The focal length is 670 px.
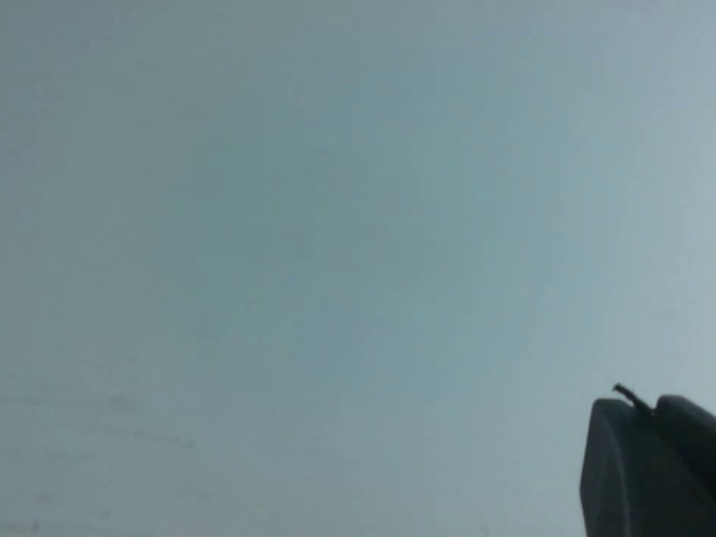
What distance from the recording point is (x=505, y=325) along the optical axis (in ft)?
1.977

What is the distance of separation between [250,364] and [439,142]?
10.00 inches

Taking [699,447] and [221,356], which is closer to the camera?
[699,447]

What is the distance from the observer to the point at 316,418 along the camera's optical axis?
1.992 feet

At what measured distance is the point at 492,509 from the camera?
2.053ft

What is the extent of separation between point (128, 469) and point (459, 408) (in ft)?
0.987

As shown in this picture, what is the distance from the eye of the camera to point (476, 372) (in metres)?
0.608

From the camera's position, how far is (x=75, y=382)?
0.594m

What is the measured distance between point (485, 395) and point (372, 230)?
18.5 cm

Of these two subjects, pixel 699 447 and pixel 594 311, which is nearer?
pixel 699 447

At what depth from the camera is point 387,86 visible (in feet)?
1.854

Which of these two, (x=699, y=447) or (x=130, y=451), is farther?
(x=130, y=451)

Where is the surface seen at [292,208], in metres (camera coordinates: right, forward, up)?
(-0.056, 0.579, 0.051)

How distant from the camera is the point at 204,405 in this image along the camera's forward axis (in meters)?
0.601

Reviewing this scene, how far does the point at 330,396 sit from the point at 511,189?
244 mm

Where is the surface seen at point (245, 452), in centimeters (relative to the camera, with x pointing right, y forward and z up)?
(-10.1, 60.8, -16.6)

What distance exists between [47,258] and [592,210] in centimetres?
47.0

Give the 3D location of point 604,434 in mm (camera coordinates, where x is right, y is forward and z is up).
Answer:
(39, 107, -27)

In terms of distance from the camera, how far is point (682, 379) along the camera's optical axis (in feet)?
2.023

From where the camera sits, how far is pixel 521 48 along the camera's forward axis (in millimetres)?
564

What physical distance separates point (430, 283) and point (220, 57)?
0.848 ft
